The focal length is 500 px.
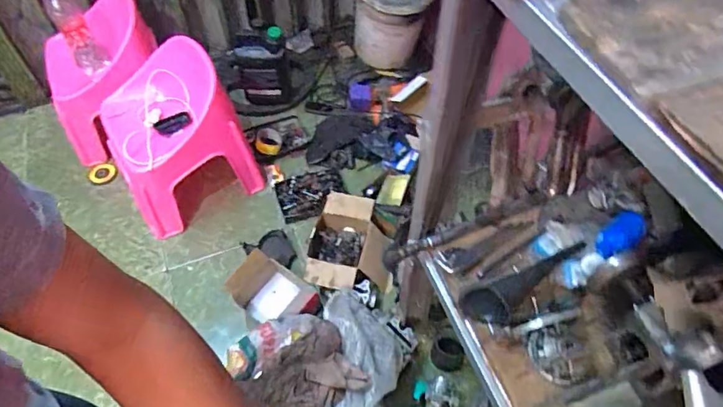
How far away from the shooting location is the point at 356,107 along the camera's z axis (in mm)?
1801

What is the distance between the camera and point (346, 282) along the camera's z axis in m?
1.338

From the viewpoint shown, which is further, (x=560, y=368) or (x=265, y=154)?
(x=265, y=154)

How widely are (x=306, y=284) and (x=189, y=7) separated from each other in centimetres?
123.1

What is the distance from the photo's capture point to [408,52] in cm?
184.6

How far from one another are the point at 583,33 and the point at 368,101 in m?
1.407

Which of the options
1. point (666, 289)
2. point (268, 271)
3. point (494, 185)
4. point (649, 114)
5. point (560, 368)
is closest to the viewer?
point (649, 114)

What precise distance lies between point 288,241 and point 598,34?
3.988 feet

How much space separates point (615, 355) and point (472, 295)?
235 millimetres

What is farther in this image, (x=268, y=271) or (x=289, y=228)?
(x=289, y=228)

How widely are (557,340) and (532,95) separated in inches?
15.88

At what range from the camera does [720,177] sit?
12.85 inches

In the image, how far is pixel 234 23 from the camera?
188.4 centimetres

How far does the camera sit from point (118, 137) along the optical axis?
1482 mm

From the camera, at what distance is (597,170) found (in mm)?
945

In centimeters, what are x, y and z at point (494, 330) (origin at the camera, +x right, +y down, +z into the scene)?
(22.7, 21.7, 84.7)

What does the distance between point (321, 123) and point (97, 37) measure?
0.776 meters

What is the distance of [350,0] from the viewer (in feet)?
6.568

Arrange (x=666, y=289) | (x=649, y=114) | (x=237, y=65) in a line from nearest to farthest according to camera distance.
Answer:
(x=649, y=114)
(x=666, y=289)
(x=237, y=65)

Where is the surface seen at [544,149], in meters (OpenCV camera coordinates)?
(0.422, -0.126, 1.144)

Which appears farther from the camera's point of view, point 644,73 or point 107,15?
point 107,15

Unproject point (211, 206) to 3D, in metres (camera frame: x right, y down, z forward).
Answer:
(-0.481, 0.009, 1.593)

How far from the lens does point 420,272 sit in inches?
54.07
